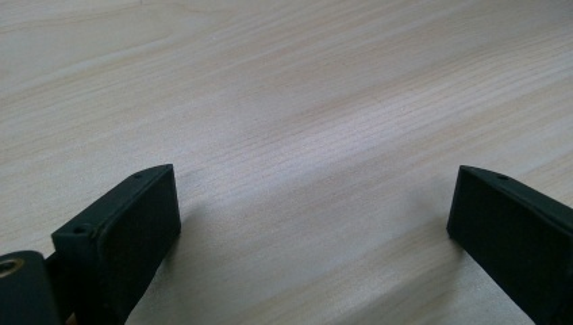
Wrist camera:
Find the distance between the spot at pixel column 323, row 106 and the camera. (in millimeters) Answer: 121 millimeters
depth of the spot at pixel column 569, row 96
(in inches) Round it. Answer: 5 inches
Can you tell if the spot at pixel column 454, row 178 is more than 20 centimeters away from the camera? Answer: No
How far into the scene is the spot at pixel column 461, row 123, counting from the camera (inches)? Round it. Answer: 5 inches
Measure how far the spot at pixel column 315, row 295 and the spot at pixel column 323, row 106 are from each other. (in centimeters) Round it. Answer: 7 centimeters
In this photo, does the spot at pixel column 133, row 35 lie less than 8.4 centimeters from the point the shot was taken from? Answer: No
